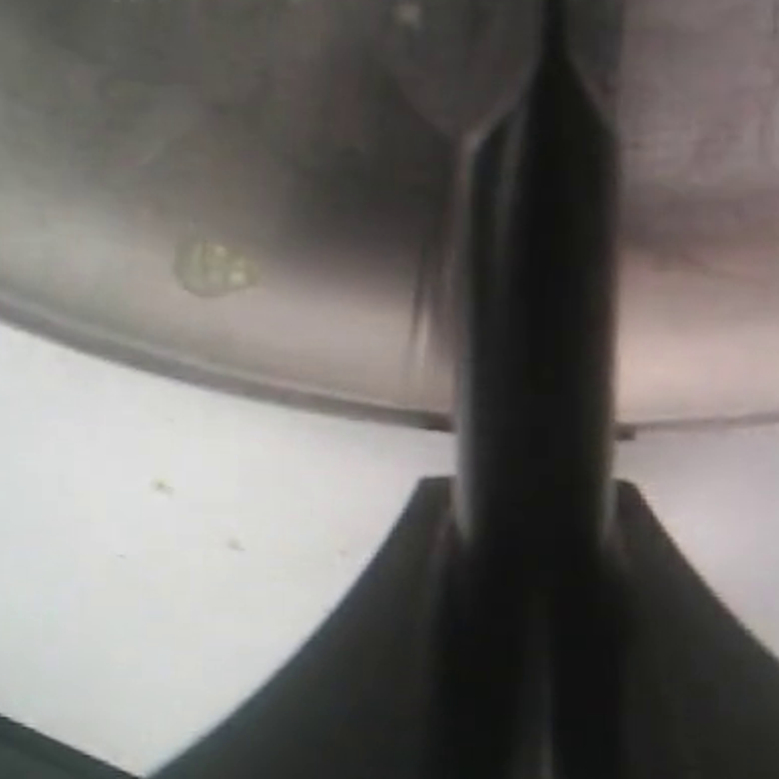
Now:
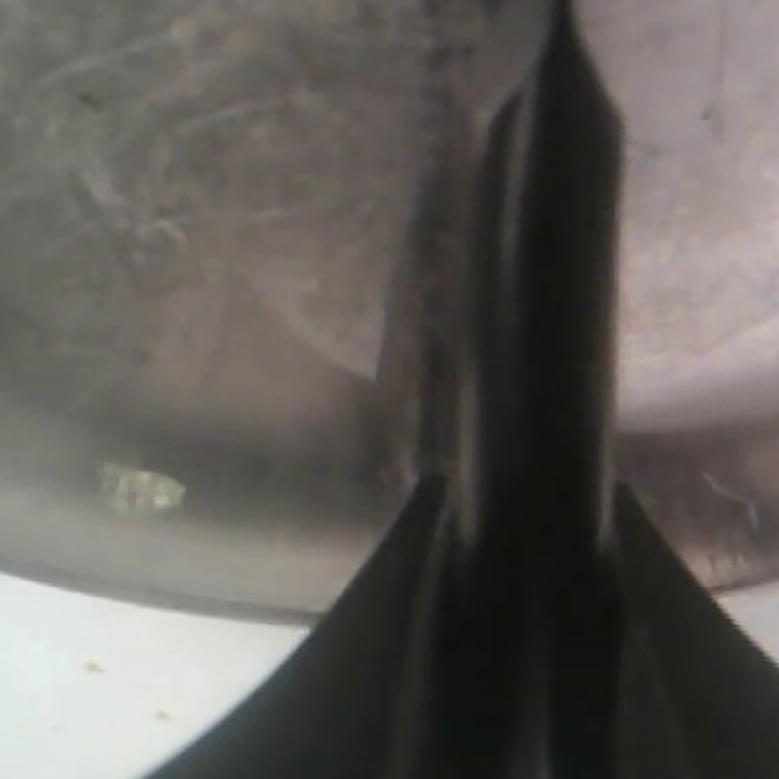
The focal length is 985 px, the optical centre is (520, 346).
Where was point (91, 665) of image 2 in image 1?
[160, 473]
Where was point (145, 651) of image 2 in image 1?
[217, 459]
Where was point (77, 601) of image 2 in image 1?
[145, 397]
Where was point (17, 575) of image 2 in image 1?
[80, 360]
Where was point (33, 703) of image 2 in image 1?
[98, 515]
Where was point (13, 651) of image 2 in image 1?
[77, 453]
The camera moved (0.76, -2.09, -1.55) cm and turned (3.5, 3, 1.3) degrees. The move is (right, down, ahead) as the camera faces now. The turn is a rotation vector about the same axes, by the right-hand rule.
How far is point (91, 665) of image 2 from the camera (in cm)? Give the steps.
In image 1: (160, 473)
Lens distortion: small
Without the rotation = (160, 473) rotated by (-3.5, -3, -1.3) degrees = (100, 547)
Disparity in y = 547 - 665 = -118 px
Pixels from centre = 547 - 346 = 201 px
Depth = (focal length × move down - pixels from centre × move ahead) / disparity = (985 × (-2.09) - 201 × (-1.55)) / (-118) = (-2058.65 - (-311.55)) / (-118) = -1747.1 / (-118) = 14.8 cm
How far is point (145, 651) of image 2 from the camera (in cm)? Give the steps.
In image 1: (217, 459)
Lens distortion: small
Without the rotation = (217, 459) rotated by (-3.5, -3, -1.3) degrees = (160, 531)
Disparity in y = 531 - 651 = -120 px
Pixels from centre = 531 - 346 = 185 px
Depth = (focal length × move down - pixels from centre × move ahead) / disparity = (985 × (-2.09) - 185 × (-1.55)) / (-120) = (-2058.65 - (-286.75)) / (-120) = -1771.9 / (-120) = 14.8 cm
